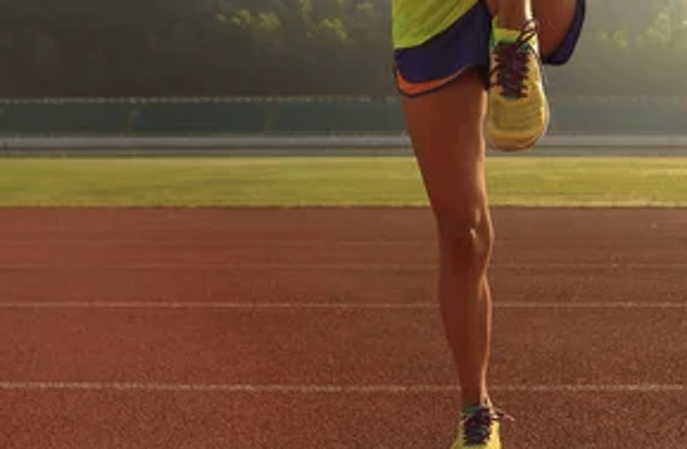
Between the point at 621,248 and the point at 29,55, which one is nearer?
the point at 621,248

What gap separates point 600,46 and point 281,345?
64152mm

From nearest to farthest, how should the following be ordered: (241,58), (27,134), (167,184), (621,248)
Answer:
1. (621,248)
2. (167,184)
3. (27,134)
4. (241,58)

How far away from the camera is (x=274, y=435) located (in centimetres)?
377

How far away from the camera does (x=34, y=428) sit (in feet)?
13.0

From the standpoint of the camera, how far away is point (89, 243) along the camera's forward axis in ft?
35.4

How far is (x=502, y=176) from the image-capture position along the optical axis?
80.2 ft

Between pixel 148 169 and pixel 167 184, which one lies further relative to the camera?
pixel 148 169

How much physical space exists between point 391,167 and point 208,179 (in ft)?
21.9

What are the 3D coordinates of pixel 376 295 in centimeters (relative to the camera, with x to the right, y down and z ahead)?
(23, 49, 718)

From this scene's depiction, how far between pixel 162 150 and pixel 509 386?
4129 centimetres

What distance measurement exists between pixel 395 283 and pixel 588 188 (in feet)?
39.3

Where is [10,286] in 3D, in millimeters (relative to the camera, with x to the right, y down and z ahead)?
(-2419, 454, 7889)

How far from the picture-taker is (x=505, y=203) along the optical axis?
1594 centimetres

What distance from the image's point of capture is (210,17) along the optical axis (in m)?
73.9

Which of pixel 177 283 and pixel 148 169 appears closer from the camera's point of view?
pixel 177 283

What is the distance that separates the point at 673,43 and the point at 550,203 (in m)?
56.1

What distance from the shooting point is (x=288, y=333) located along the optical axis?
582 centimetres

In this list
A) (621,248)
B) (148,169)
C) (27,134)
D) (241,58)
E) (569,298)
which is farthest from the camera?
(241,58)

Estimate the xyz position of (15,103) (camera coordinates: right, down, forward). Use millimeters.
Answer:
(-15625, -5799, 51812)

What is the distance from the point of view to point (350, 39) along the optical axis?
69423 mm

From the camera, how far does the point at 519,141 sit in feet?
9.65

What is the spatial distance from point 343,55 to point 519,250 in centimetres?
5968
